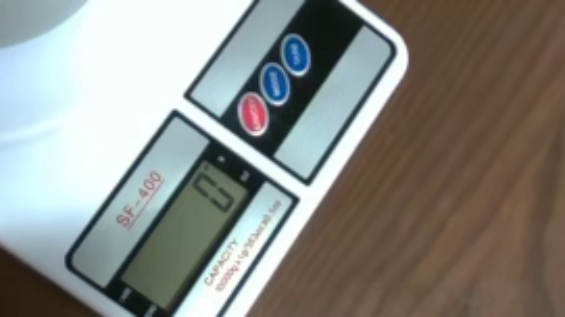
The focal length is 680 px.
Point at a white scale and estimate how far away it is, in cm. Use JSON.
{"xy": [136, 142], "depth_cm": 23.8}
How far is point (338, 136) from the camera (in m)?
0.253
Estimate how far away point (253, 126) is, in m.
0.247
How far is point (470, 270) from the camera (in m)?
0.263
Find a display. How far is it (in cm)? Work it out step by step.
Pixel: (211, 197)
Opposite edges: (143, 295), (227, 176)
Apparent size = sqrt((227 - 143)^2 + (295 - 176)^2) = 146 px
Actual size ≈ 5.2 cm
Depth = focal length * actual size / apparent size = 680 * 5.2 / 146 = 24.2 cm
